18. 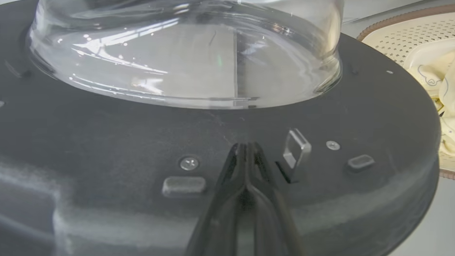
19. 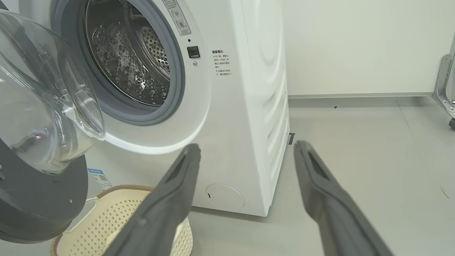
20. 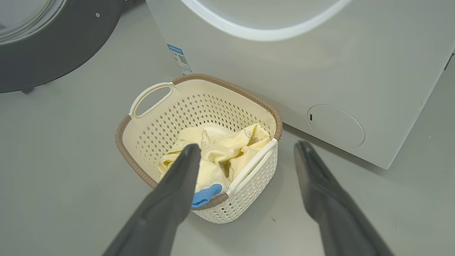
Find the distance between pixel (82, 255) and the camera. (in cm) Roughly 49.2 cm.
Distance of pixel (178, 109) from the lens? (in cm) Around 55.7 cm.
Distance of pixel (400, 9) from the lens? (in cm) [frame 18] That's 44.0 cm.
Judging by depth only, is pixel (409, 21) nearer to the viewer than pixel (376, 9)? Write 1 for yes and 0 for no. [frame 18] 1
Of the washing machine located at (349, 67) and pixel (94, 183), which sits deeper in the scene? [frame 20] Pixel (94, 183) is farther.
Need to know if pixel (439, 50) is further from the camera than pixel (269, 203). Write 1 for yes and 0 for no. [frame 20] 0
